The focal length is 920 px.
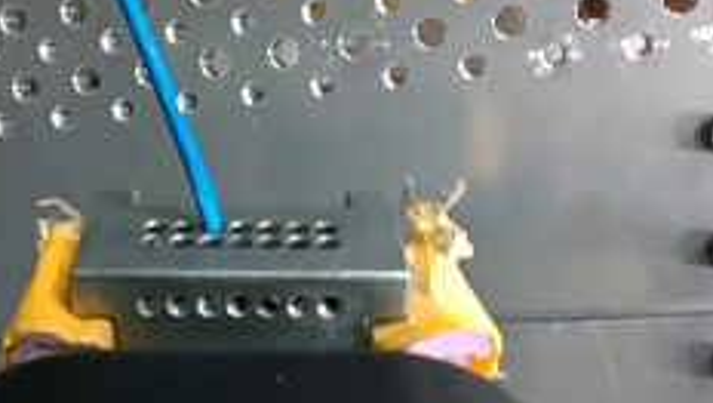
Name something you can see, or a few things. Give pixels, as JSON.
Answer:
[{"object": "grey connector", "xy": [235, 263]}, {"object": "blue cable", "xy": [136, 19]}]

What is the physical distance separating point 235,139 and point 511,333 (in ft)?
0.321

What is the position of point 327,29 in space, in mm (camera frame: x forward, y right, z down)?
(265, -8, -49)

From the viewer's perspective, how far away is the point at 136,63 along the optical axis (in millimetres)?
273

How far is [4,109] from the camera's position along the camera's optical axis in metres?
0.281

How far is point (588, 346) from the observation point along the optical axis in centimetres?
27.0

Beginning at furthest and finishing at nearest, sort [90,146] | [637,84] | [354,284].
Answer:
[90,146], [637,84], [354,284]

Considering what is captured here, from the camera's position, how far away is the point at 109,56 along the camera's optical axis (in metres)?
0.274

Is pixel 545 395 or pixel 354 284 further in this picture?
pixel 545 395

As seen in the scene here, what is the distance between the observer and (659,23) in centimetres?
25.4

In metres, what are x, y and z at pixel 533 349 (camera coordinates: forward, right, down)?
(0.272, 0.050, 0.042)

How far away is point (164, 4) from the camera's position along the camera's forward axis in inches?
10.60

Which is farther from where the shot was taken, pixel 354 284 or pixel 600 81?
pixel 600 81

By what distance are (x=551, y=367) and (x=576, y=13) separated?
9.9cm

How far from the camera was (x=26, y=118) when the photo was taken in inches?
11.05

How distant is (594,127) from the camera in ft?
0.853

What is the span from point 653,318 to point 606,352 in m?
0.015
